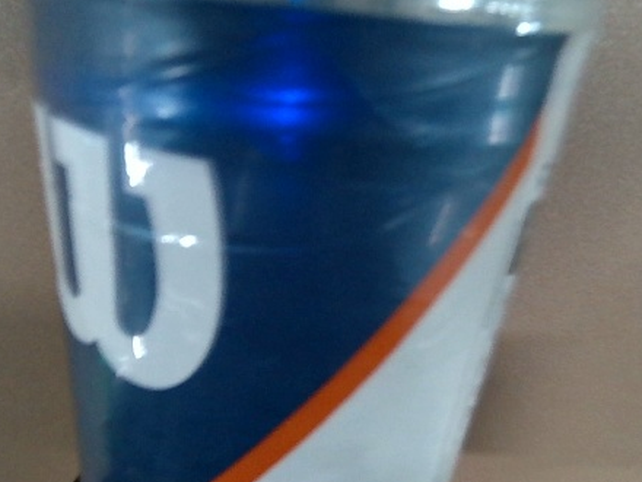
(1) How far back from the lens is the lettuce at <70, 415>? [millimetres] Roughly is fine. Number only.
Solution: No lettuce visible.
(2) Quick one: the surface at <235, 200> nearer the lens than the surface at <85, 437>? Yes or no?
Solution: Yes.
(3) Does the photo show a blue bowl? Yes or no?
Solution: No.
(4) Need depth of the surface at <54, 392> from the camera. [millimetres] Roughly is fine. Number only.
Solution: 148
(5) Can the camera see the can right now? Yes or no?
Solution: Yes.
